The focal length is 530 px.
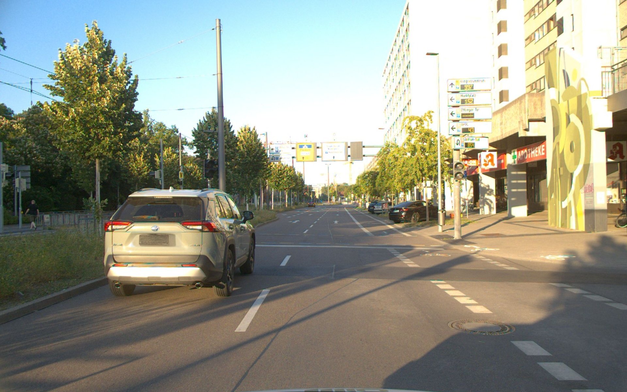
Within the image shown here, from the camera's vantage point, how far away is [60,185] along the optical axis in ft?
208

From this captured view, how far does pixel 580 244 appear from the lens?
1706 cm

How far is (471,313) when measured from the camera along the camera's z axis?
706cm

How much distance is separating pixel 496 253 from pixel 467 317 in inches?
386

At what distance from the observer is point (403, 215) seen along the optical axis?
3549cm

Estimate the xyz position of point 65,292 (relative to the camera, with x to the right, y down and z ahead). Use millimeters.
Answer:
(-3863, 1450, 8038)

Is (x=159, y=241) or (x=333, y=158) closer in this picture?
(x=159, y=241)

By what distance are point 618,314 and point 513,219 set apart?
2649 centimetres

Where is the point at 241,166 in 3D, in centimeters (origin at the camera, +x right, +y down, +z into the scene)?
(-638, -208, 4371)

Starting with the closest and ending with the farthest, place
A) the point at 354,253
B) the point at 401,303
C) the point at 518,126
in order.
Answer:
the point at 401,303 < the point at 354,253 < the point at 518,126

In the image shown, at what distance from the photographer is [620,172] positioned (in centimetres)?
3206

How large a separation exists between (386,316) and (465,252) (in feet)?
33.8

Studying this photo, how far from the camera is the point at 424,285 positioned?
30.6 ft

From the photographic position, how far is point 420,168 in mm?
31456

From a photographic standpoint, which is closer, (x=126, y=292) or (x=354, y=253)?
(x=126, y=292)

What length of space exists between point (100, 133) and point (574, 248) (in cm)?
1506

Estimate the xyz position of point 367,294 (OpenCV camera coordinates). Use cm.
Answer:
(77, 155, 843)

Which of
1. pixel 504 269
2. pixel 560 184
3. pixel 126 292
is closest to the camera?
pixel 126 292

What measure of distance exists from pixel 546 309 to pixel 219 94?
21055 mm

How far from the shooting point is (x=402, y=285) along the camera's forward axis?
9.30 meters

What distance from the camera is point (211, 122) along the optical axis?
32.6 meters

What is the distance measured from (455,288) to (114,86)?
11.2 m

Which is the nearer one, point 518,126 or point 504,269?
point 504,269
